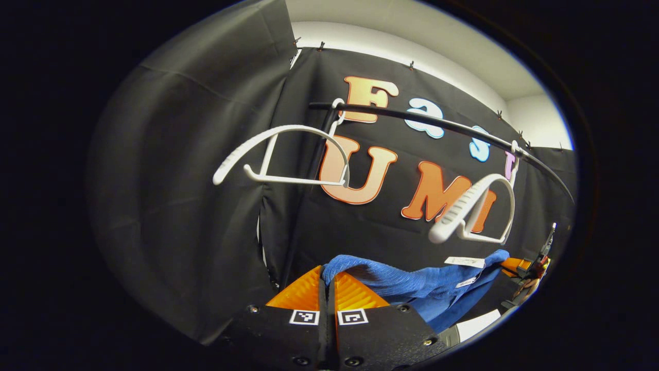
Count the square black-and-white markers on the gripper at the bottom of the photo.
Two markers.
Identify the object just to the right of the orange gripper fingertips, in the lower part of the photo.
It is a blue piece of cloth or clothing with white tags on it.
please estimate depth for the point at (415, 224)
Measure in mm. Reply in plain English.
Close to 706 millimeters.
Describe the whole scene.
A fisheye view shows a gripper with orange fingers at the bottom, next to a blue piece of fabric. White hangers hang on a dark rod above it. Behind them, black fabric covers the wall and carries large colorful letters reading "Easy UMI".
